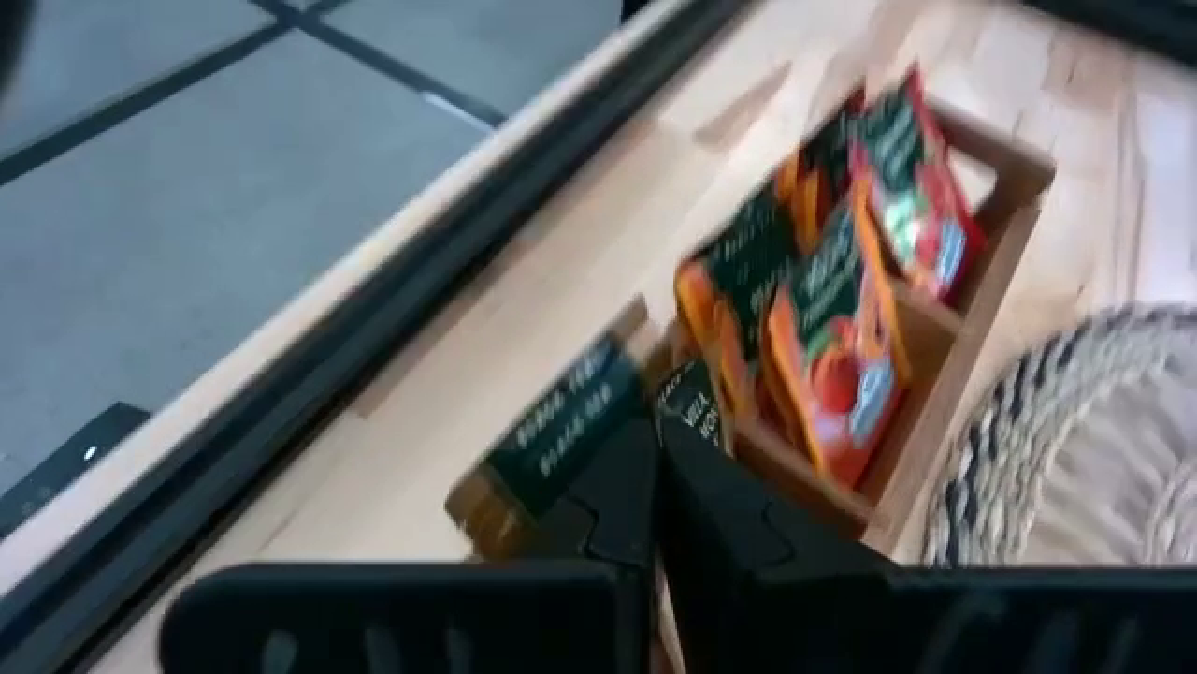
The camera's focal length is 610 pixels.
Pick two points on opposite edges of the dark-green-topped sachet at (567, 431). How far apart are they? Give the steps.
Physical size ~ 6.4 cm
Opposite edges: (470, 536), (659, 333)
Size in the image = sqrt((659 - 470)**2 + (536 - 333)**2) = 277 px
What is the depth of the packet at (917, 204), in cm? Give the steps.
Physical size ~ 6.9 cm
Opposite edges: (877, 101), (951, 290)
Size in the image = sqrt((951 - 877)**2 + (290 - 101)**2) = 203 px
Distance = focal length * physical size / size in the image = 610 * 6.9 / 203 = 20.7 cm
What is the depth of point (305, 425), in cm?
19.1
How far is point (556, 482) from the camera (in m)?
0.125
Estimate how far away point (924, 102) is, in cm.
21.9
